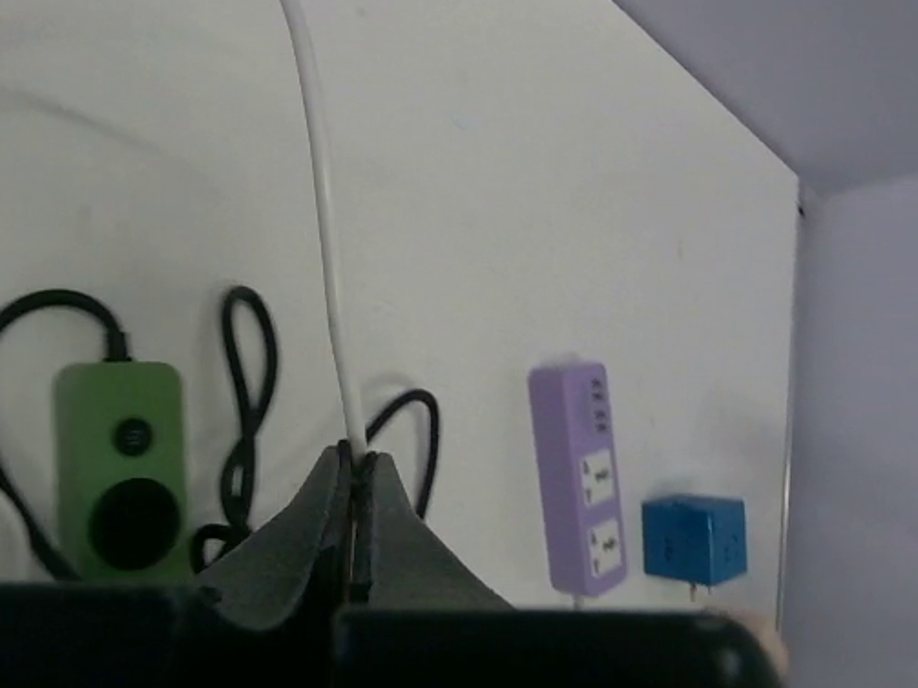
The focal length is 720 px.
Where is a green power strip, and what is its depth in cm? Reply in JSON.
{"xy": [119, 486], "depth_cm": 28.4}
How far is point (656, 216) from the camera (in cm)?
60.4
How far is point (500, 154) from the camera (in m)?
0.480
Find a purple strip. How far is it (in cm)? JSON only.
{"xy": [579, 475], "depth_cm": 47.6}
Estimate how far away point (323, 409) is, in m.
0.383
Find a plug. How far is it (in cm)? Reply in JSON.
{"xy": [696, 537], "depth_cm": 54.0}
